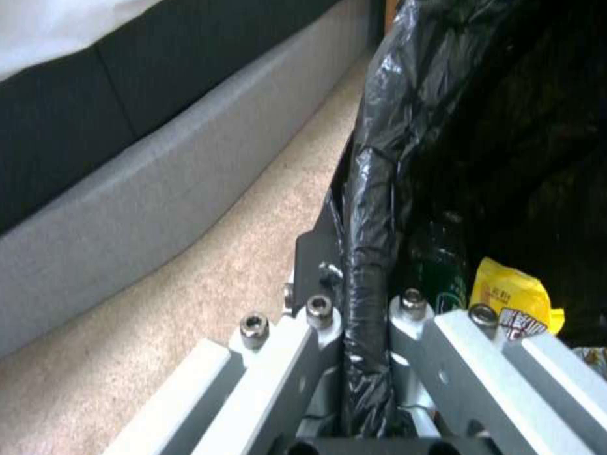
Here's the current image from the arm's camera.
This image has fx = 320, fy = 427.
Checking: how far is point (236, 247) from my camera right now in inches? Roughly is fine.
23 in
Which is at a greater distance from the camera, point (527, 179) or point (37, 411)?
point (37, 411)
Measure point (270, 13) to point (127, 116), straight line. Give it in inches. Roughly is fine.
11 in
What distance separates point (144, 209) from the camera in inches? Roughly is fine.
20 in
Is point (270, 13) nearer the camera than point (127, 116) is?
no
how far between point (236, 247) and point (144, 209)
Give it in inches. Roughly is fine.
6 in
